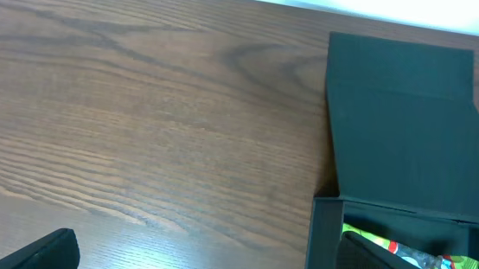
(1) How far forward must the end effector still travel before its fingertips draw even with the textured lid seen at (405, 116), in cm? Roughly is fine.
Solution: 27 cm
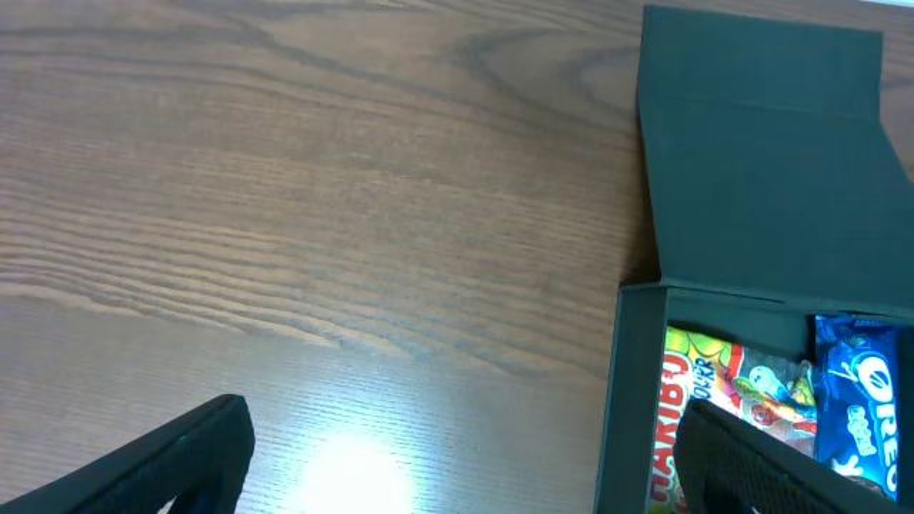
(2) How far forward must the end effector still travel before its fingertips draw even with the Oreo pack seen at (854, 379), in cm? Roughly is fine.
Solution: 18 cm
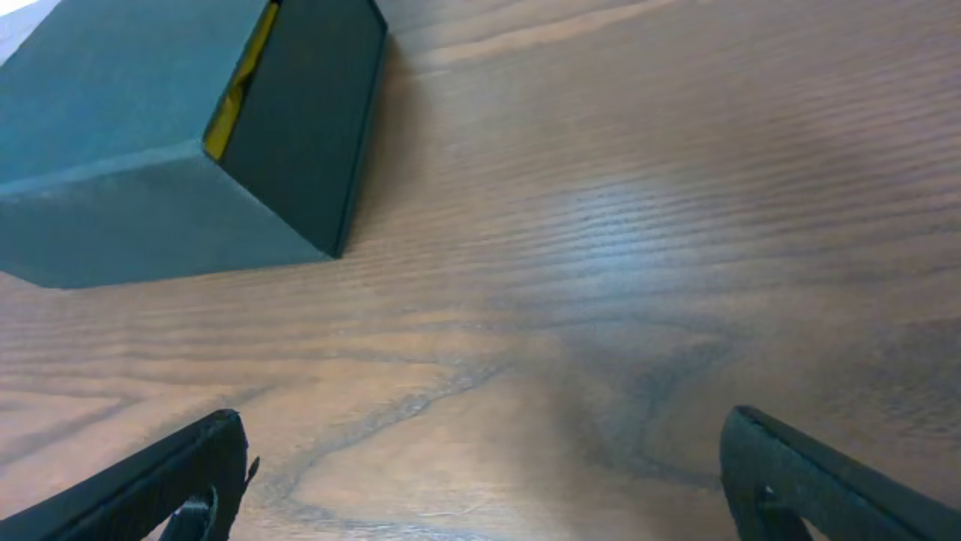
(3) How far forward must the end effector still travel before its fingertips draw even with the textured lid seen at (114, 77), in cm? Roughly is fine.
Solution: 16 cm
